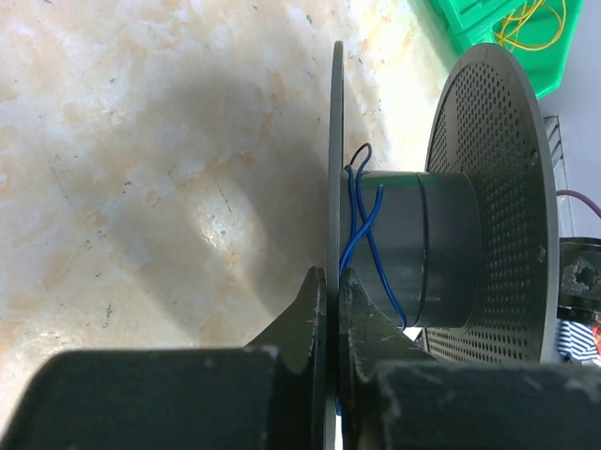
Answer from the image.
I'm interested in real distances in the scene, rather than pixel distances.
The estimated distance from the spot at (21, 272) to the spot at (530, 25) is 52.2 centimetres.
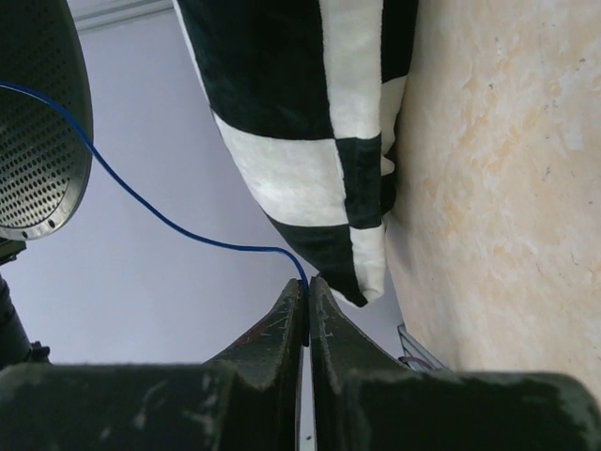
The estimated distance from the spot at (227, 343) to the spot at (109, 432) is 80.3 centimetres.
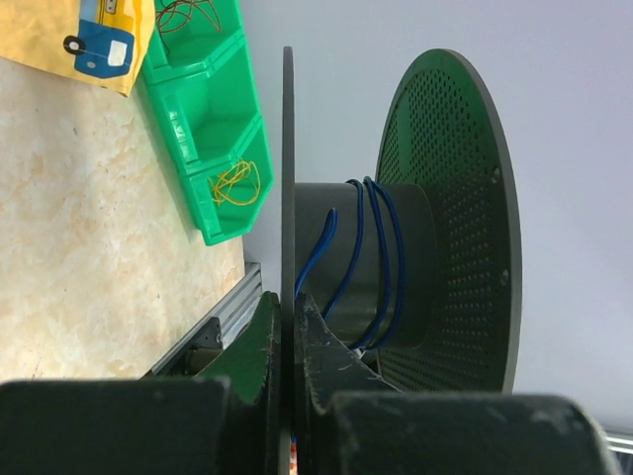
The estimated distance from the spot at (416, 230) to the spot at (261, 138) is 54.3 centimetres.
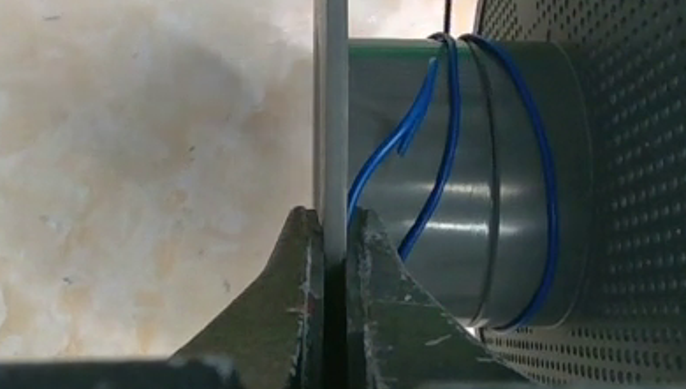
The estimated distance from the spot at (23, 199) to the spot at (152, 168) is 5.6 centimetres.
